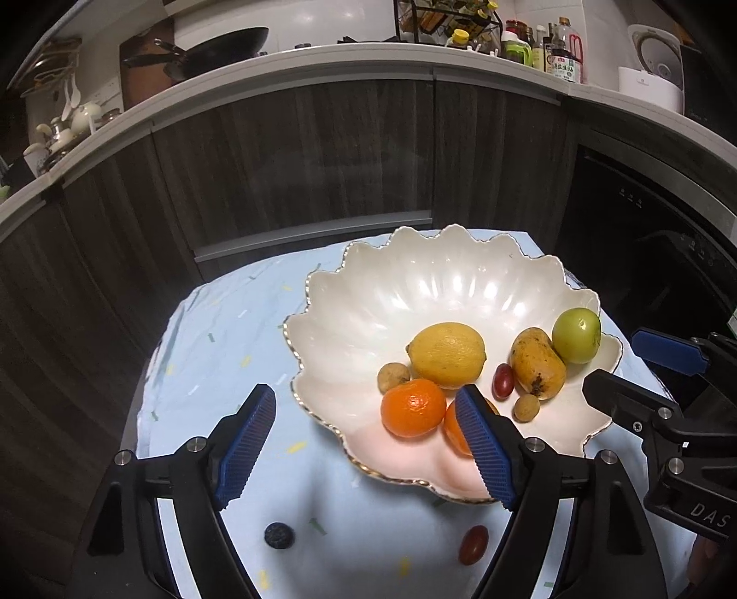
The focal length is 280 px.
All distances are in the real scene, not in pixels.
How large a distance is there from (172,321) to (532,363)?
404 mm

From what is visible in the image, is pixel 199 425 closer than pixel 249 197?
Yes

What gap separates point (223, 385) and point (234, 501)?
114mm

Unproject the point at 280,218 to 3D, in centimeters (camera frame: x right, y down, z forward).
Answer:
(-18.4, -20.6, 57.3)

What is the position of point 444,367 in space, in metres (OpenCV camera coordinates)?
(0.058, 0.039, 0.197)

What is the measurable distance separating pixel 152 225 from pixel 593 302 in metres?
0.795

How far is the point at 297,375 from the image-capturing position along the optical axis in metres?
0.181

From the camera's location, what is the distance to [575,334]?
0.179 meters

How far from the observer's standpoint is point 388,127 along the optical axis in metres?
0.473

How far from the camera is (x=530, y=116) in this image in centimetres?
45.8

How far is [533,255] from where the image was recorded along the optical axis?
354mm

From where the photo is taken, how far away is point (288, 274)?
1.213ft

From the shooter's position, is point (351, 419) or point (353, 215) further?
point (353, 215)

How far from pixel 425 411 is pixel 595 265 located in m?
0.680

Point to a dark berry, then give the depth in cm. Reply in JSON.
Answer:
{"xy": [279, 535], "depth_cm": 14.0}

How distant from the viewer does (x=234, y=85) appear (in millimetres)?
355

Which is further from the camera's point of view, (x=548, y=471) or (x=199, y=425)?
(x=199, y=425)

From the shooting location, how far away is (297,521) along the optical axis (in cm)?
15.7

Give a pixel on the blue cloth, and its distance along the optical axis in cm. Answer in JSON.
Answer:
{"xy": [221, 341], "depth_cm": 28.5}
